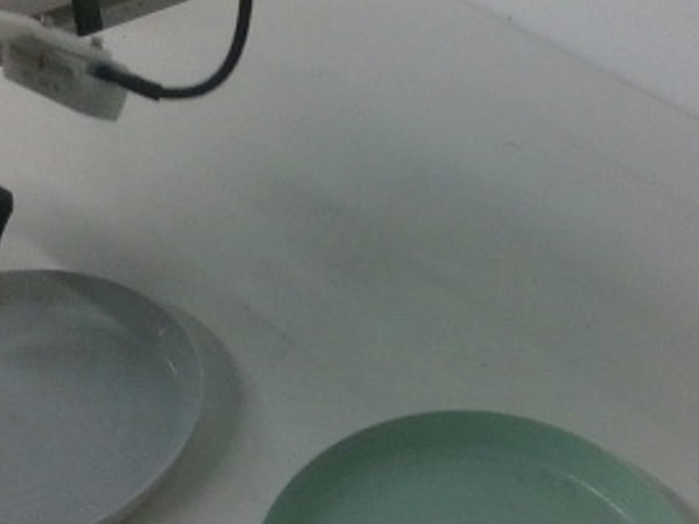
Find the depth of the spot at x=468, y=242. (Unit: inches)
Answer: about 25.4 in
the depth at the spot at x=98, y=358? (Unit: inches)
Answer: about 22.5 in
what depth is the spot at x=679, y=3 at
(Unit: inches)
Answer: about 29.2 in
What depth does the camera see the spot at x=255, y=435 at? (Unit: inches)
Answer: about 20.9 in
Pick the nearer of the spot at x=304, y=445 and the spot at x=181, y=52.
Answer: the spot at x=304, y=445
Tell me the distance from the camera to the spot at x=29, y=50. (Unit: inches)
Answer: about 21.3 in
